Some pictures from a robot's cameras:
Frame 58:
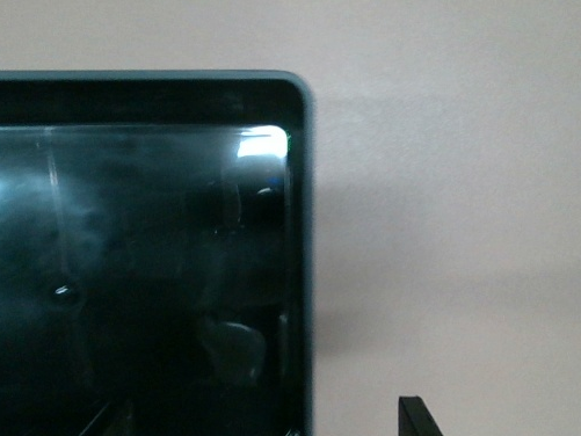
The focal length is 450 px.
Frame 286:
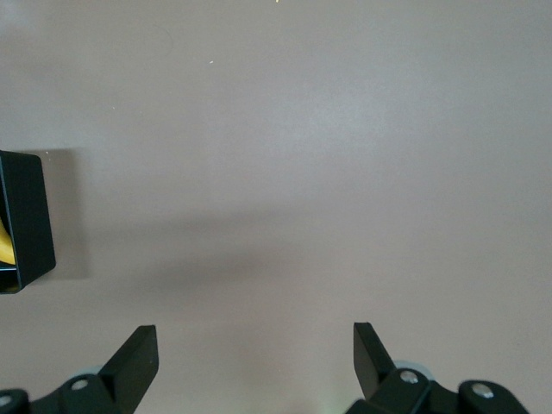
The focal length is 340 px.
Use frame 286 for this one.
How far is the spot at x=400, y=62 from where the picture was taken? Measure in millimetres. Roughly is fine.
It's about 580 mm away.
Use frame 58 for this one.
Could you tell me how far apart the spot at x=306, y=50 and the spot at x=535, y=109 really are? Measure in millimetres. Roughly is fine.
They're about 153 mm apart.
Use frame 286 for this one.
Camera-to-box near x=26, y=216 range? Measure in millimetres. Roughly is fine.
I'd say 568 mm.
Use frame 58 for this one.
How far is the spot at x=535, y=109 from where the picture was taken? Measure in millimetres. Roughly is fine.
293 mm from the camera.
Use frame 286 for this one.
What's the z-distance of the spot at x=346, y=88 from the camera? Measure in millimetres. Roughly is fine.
It's about 589 mm away.
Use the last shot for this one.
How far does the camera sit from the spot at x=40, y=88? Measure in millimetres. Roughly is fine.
It's 604 mm away.
